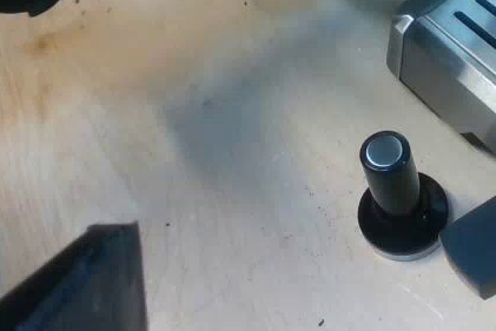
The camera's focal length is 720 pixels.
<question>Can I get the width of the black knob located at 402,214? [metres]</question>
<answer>0.044 metres</answer>
